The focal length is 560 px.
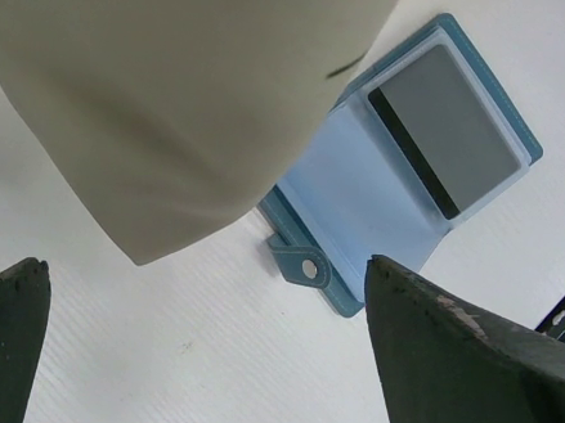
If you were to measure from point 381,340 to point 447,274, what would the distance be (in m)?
0.217

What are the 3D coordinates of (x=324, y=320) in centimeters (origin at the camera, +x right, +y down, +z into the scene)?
(2.2, 6.1, 31.8)

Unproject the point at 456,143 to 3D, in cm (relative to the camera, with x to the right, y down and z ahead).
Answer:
(9.6, -3.9, 32.6)

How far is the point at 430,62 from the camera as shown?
1.052 ft

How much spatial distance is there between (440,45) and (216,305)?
0.626 ft

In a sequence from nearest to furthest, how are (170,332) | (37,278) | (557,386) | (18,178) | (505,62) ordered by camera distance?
(557,386) < (37,278) < (18,178) < (170,332) < (505,62)

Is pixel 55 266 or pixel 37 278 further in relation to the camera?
pixel 55 266

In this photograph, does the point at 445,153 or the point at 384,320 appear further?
the point at 445,153

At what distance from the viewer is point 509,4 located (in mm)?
349

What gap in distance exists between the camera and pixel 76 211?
27.8 cm

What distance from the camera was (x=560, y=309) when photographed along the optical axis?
1.185 feet

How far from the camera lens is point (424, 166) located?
0.321 metres

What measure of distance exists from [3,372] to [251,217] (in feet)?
0.668

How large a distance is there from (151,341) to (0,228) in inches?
3.85

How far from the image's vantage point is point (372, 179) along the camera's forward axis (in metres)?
0.314

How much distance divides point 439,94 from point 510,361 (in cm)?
26.1

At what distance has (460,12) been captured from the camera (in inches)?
13.37

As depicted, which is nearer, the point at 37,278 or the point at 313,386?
the point at 37,278

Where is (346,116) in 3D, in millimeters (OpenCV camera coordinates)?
(34, -52, 309)

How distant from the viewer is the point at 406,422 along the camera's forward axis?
121 mm

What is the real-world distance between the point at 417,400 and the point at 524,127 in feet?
0.896

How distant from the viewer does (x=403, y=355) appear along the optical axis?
0.397ft

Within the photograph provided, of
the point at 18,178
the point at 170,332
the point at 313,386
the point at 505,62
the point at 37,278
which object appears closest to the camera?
the point at 37,278
